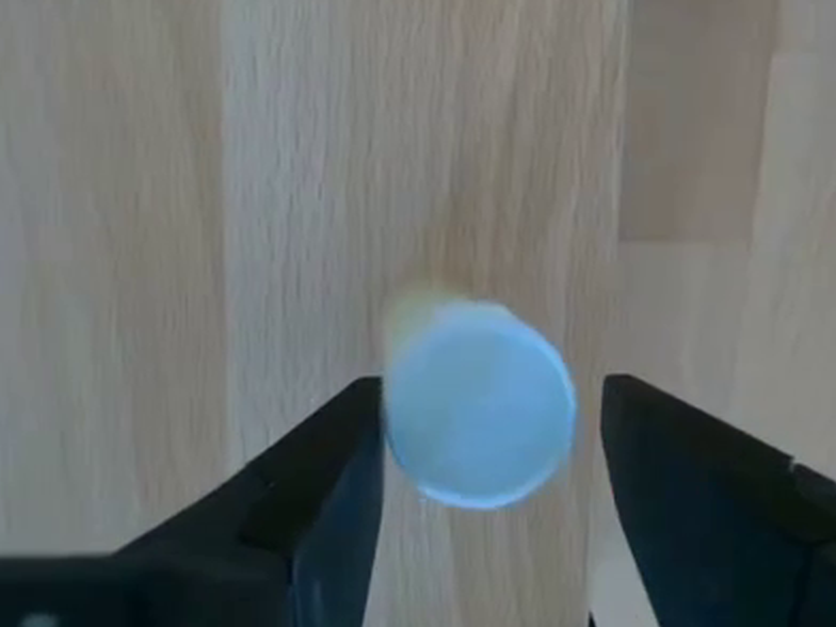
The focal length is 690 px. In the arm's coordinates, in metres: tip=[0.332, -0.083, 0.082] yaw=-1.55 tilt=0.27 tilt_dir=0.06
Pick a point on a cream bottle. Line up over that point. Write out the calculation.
Cream bottle: pixel (478, 404)
Where the gripper would land: (488, 415)
Error right in the picture ≈ -0.002 m
Error up in the picture ≈ 0.005 m
Picture right, in the arm's axes = (cos(yaw), sin(yaw)) = (cos(-1.55), sin(-1.55)) = (0.021, -1.000)
Picture up, in the arm's axes = (-sin(yaw), cos(yaw)) = (1.000, 0.021)
Move = error right × picture right + error up × picture up = -0.002 × (0.021, -1.000) + 0.005 × (1.000, 0.021) = (0.005, 0.002) m
Target = tip + move = (0.332, -0.083) + (0.005, 0.002) = (0.337, -0.081) m
Distance to move = √(0.005² + 0.002²) = 0.005 m
Lined up to begin with (within 0.02 m)? 0.005 < 0.02, so yes
